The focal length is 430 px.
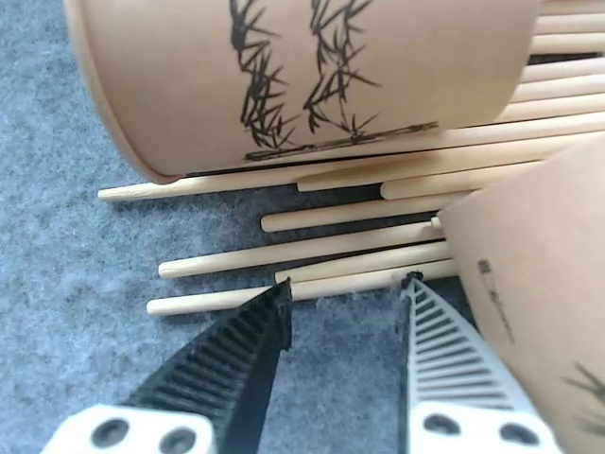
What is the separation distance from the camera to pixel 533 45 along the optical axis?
13.0 centimetres

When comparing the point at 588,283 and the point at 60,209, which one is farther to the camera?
the point at 60,209

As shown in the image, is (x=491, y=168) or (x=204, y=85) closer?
(x=204, y=85)

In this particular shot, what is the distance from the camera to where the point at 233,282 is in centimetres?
14.5

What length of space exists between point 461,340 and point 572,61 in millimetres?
94

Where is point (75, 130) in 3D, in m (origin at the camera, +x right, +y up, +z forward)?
(-0.086, 0.036, 0.163)

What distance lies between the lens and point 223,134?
3.64 inches

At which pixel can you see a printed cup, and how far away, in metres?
(302, 77), 0.086 metres

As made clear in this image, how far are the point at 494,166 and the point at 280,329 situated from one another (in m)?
0.079

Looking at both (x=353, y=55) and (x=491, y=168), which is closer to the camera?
(x=353, y=55)

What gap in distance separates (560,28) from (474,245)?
86mm

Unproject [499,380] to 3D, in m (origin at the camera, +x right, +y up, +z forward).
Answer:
(0.037, -0.029, 0.080)

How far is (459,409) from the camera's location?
71 millimetres

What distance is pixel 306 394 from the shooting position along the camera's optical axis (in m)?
0.137

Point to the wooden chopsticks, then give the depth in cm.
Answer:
(285, 256), 13.8 cm

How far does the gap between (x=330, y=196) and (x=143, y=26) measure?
0.079m

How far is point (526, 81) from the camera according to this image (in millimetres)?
130

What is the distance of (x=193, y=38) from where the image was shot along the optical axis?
0.079 meters

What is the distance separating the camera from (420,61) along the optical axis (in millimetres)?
86
